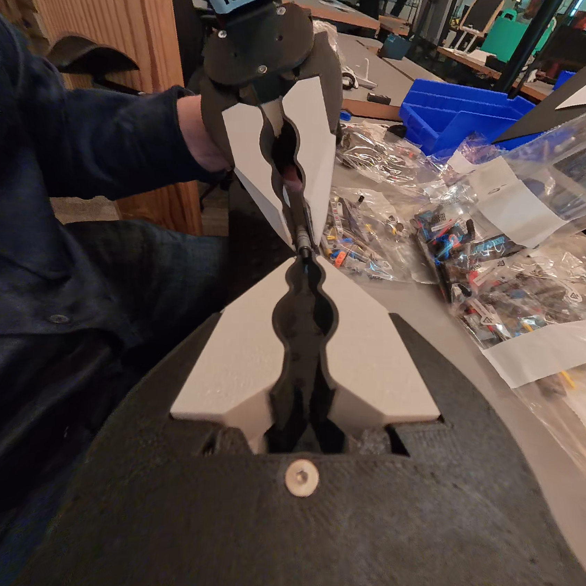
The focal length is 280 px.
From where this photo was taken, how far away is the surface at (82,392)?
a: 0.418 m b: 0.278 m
b
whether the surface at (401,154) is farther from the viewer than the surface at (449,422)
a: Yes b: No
a
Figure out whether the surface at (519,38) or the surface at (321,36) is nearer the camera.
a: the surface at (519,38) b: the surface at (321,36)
b
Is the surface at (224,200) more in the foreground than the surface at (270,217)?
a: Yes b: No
b
